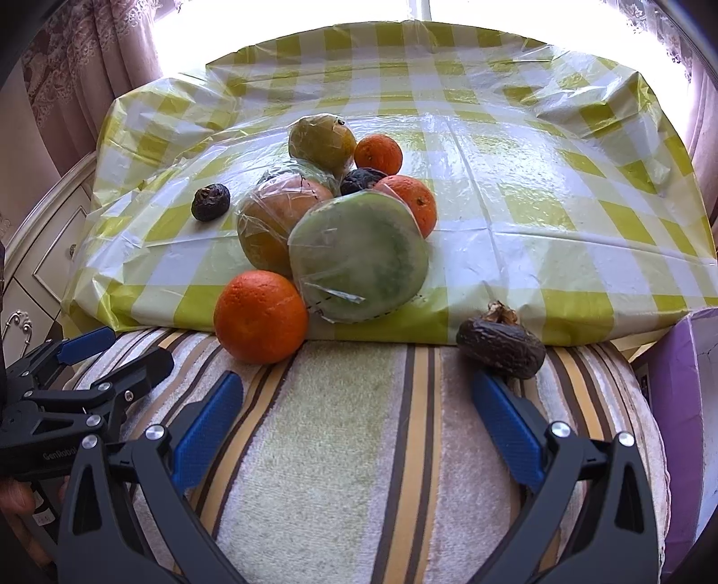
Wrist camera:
1. Out of the surface at (219, 135) and the surface at (513, 219), which one is the farther away?
the surface at (219, 135)
2. Estimate depth: the surface at (522, 132).
roughly 268 mm
3. Looking at this photo, what's the depth of the surface at (503, 434)?
roughly 76 mm
